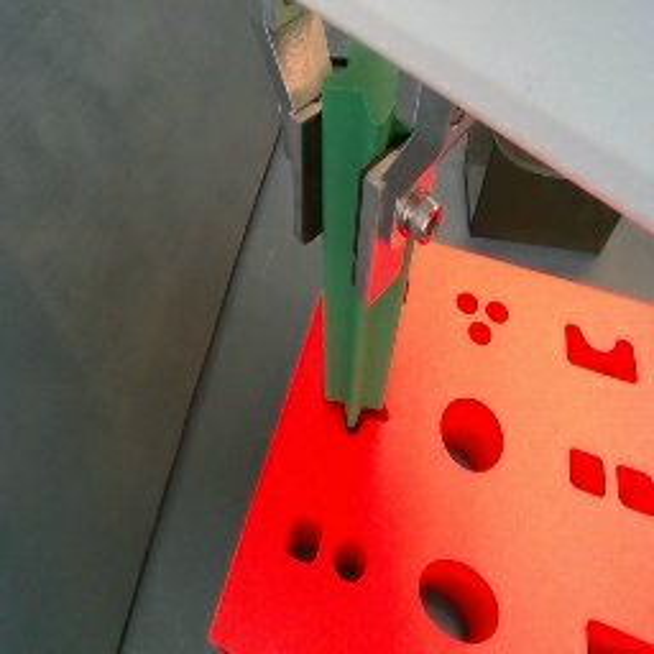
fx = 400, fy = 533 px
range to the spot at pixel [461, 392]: 242 mm
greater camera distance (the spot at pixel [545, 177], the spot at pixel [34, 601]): The spot at pixel [545, 177]
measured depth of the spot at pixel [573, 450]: 225 mm
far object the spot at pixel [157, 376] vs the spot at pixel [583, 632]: The spot at pixel [157, 376]
